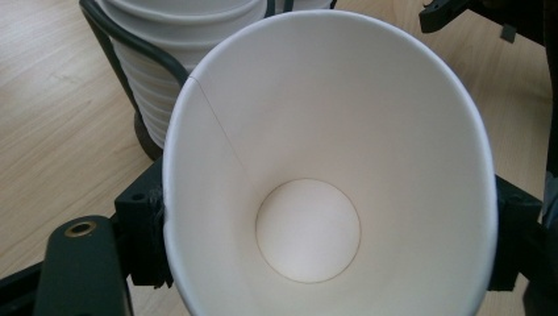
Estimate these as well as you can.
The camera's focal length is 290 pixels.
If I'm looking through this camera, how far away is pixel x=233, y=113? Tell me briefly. It's 9.5 centimeters away.
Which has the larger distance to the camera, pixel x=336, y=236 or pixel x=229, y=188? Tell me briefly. Pixel x=336, y=236, I'd say.
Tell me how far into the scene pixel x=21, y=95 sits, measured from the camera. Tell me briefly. 24.7 centimeters or so.
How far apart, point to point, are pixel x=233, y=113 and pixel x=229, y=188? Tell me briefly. That's roughly 3.3 centimeters.
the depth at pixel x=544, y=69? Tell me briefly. I'd estimate 41.3 centimeters.
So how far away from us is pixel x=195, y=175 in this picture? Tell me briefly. 8.5 centimeters from the camera.
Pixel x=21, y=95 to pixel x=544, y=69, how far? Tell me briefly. About 63.6 centimeters.
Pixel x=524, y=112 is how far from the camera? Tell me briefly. Its depth is about 35.5 centimeters.
